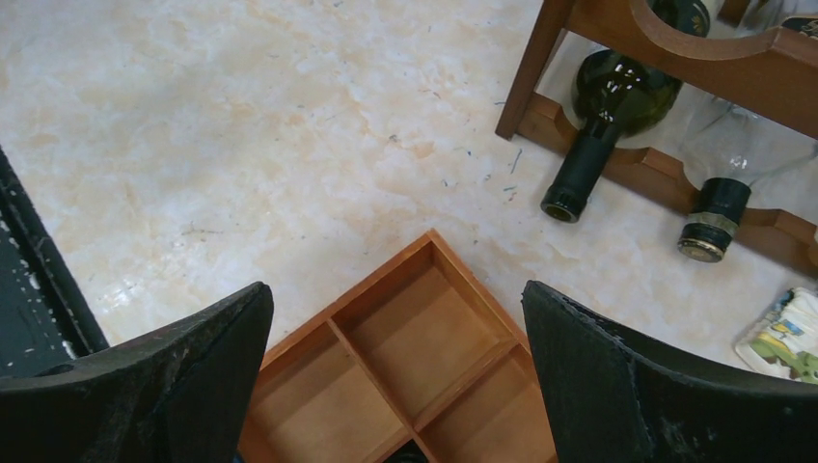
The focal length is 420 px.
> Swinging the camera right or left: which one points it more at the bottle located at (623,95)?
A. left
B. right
B.
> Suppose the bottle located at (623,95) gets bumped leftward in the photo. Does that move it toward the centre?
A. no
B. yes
B.
